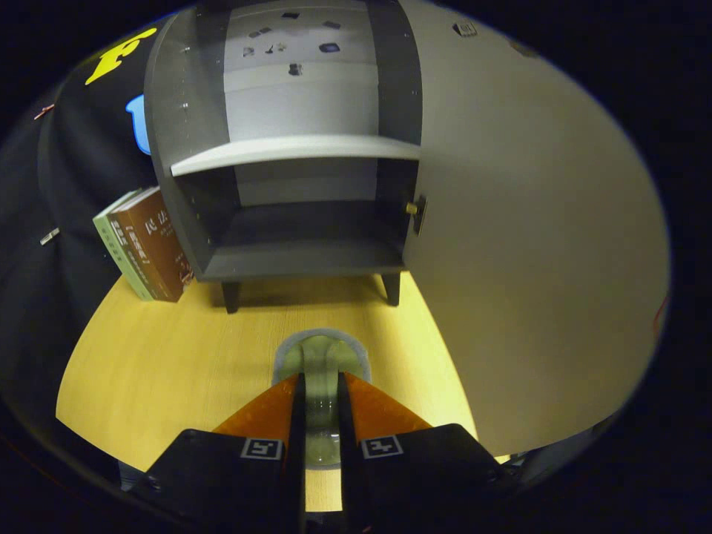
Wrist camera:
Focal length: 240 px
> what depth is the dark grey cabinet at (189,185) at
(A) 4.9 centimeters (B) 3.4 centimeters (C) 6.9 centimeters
(C) 6.9 centimeters
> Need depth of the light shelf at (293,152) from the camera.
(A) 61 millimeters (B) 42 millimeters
(A) 61 millimeters
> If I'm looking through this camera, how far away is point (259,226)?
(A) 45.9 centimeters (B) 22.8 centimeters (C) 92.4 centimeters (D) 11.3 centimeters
(D) 11.3 centimeters
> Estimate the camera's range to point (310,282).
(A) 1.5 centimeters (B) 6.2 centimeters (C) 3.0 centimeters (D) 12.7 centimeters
(D) 12.7 centimeters
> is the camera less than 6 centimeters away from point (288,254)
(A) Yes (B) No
(B) No
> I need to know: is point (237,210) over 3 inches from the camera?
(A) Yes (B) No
(A) Yes
